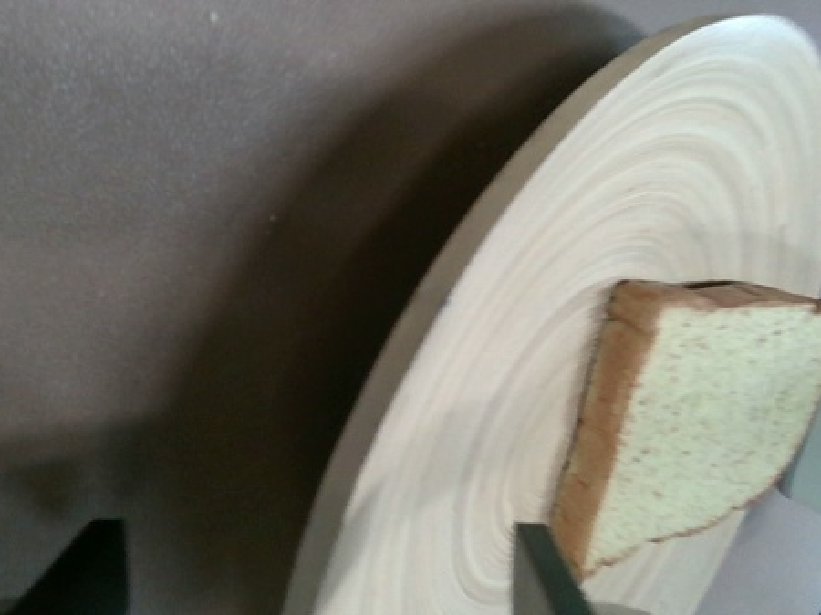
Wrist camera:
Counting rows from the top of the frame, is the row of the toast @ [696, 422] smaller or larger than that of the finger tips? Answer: The row number is smaller for the toast @ [696, 422].
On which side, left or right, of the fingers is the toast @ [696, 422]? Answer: Confirmed: right.
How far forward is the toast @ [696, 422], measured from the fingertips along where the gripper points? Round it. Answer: 10 centimetres more.
